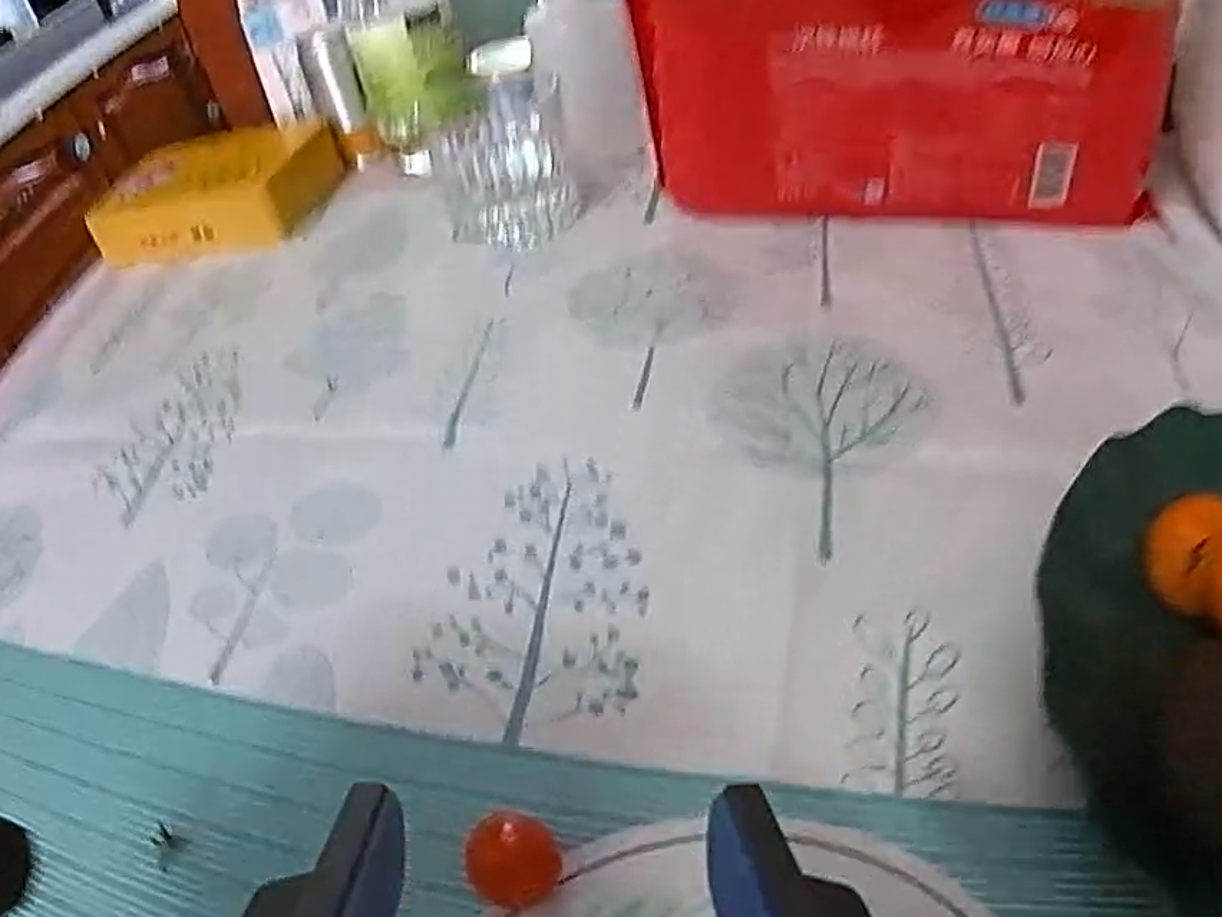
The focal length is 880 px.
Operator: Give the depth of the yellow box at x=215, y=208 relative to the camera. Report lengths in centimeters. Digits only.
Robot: 52.9
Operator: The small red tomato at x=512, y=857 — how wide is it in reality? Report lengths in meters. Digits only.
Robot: 0.030
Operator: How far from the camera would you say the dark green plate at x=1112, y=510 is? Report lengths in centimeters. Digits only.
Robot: 27.0
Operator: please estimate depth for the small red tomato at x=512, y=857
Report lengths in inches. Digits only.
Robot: 9.6
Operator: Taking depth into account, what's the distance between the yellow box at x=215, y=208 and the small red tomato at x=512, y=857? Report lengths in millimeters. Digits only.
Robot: 490
